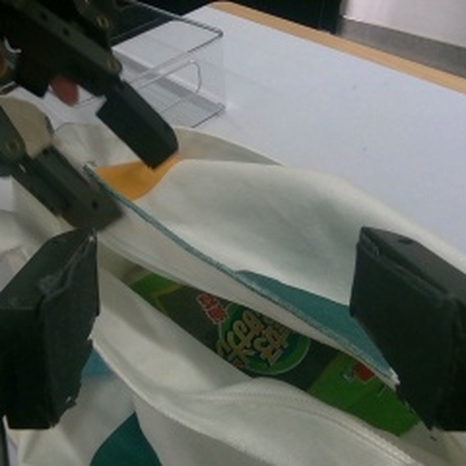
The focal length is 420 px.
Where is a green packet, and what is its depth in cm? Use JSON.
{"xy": [266, 350], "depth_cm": 22.9}
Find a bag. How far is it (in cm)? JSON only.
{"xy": [237, 228], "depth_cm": 25.7}
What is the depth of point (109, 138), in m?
0.271
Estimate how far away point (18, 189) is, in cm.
22.2
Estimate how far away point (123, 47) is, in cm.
51.7
